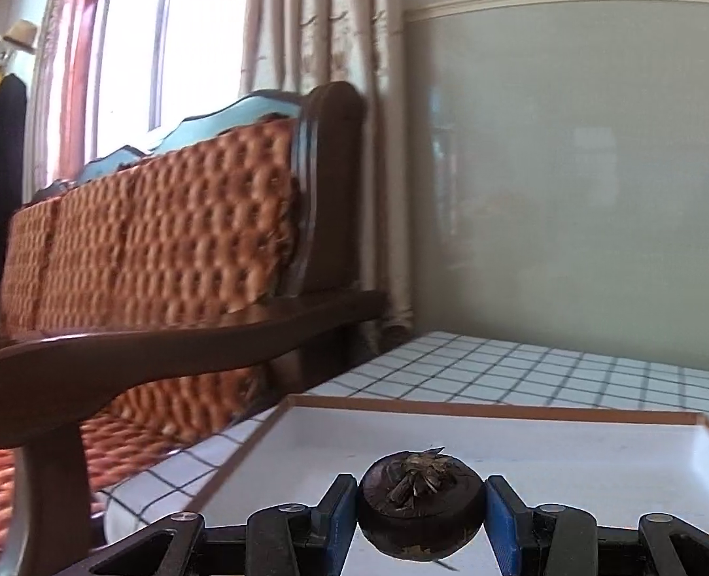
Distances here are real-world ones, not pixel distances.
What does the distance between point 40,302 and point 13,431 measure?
3.748 ft

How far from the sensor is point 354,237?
2.564 ft

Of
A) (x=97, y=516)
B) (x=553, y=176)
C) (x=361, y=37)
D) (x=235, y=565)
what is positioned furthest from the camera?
(x=361, y=37)

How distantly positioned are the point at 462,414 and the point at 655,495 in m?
0.156

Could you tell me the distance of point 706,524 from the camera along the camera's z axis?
0.225 metres

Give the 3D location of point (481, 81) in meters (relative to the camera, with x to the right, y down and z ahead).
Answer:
(0.186, -0.333, 0.708)

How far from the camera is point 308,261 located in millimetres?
690

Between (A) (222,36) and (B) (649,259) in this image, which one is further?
(A) (222,36)

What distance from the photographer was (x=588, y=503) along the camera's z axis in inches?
10.69

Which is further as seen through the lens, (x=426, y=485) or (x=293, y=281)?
(x=293, y=281)

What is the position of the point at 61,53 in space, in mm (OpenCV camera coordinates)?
(-1176, -971, 1520)

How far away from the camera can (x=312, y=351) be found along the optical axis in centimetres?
66.1

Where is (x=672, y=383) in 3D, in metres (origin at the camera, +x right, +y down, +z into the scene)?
(0.375, 0.102, 0.484)

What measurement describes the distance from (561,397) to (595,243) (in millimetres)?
275

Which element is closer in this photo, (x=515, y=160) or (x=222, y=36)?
(x=515, y=160)

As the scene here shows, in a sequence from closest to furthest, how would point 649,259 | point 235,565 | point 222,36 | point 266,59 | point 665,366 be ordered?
point 235,565 < point 665,366 < point 649,259 < point 266,59 < point 222,36

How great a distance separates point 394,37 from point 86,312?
2.817ft

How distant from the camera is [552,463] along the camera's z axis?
32.2 cm

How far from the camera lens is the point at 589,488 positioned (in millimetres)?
288

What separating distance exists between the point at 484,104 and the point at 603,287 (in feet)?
1.093

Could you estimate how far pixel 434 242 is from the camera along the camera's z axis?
2.580 feet

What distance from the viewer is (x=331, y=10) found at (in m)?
0.773

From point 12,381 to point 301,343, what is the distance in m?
0.358
